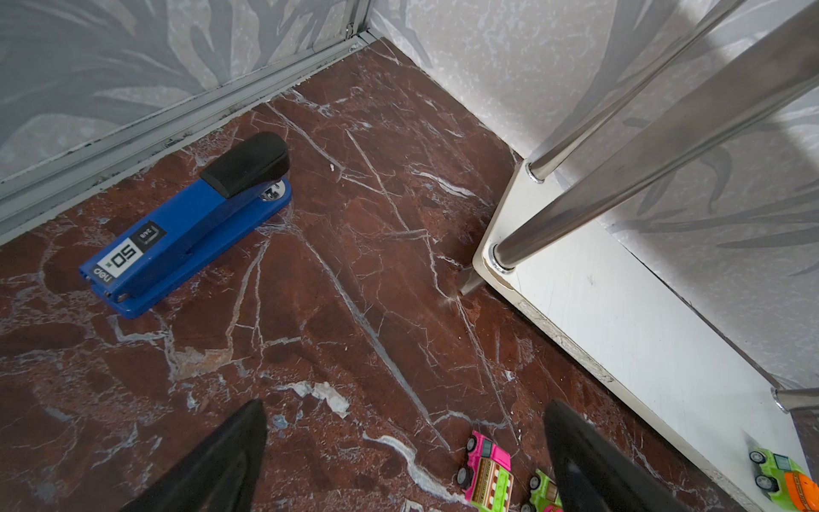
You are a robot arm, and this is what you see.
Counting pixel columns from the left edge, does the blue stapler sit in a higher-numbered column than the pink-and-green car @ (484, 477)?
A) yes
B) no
B) no
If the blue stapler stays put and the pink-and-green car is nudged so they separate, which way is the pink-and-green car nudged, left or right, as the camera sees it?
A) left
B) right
B) right
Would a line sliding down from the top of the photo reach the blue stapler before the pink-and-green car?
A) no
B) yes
B) yes
